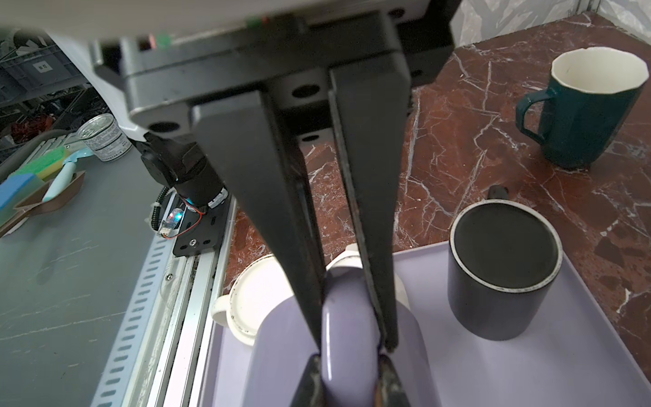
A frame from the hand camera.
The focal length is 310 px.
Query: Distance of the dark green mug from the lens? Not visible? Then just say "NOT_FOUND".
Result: 303 millimeters
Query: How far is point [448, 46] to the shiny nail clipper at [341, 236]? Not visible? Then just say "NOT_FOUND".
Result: NOT_FOUND
